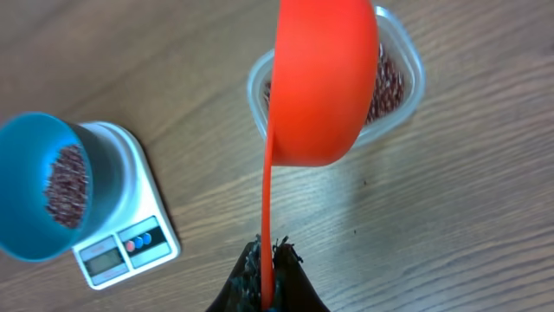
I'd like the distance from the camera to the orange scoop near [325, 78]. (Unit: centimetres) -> 8.6cm
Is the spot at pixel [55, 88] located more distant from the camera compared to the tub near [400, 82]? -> yes
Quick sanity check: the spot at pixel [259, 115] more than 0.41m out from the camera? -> no
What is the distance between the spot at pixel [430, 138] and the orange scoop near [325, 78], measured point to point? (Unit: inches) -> 10.7in
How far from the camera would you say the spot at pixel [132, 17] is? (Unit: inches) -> 16.3in
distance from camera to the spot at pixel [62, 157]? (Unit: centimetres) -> 38.0cm
